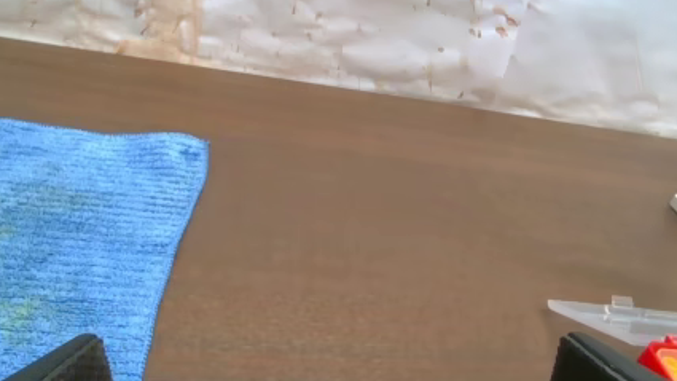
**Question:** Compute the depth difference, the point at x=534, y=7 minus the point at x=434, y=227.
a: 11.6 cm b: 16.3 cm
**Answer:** b: 16.3 cm

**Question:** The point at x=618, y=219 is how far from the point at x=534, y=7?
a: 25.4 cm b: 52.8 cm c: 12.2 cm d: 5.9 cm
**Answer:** a: 25.4 cm

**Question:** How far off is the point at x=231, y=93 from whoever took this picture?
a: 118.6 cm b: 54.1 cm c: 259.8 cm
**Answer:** b: 54.1 cm

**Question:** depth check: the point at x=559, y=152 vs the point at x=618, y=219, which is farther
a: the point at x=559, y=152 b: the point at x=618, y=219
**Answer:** a: the point at x=559, y=152

